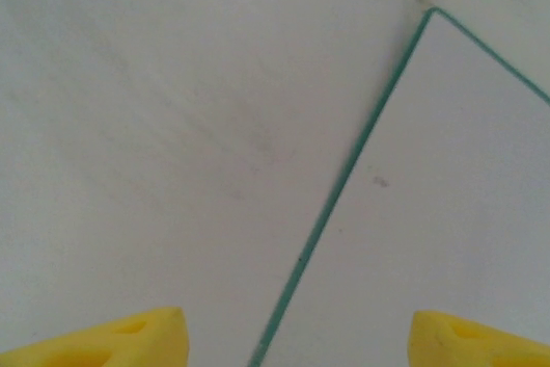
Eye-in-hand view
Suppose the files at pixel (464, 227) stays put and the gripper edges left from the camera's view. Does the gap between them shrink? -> no
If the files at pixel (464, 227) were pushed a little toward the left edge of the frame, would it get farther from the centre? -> no
